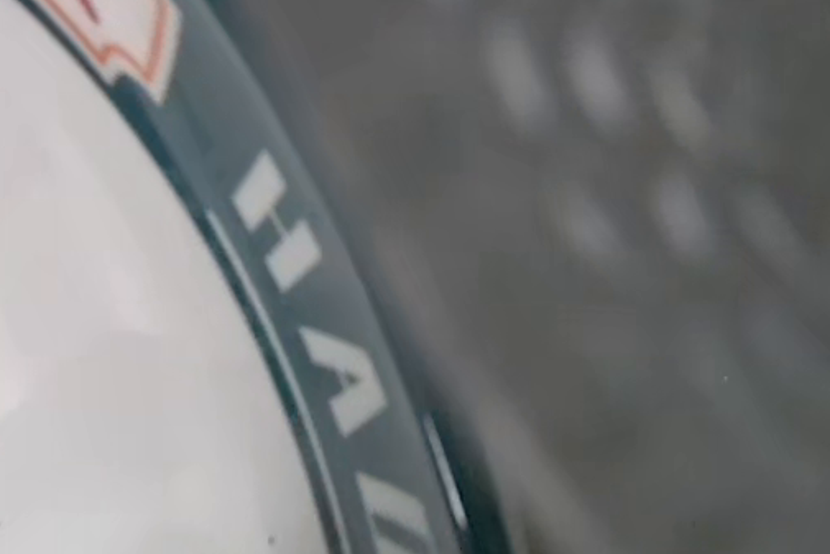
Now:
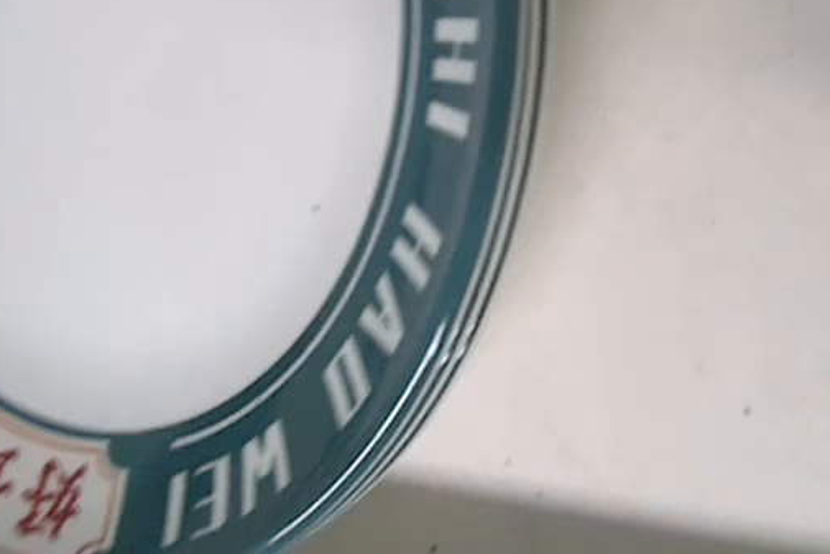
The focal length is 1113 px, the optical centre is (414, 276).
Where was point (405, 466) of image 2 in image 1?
out of view
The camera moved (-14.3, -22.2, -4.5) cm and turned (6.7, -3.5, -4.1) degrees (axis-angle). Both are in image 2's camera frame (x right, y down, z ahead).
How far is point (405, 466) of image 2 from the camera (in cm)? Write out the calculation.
Same point in image 1: out of view, so can't triangulate
Depth by eye ≈ 20.4 cm
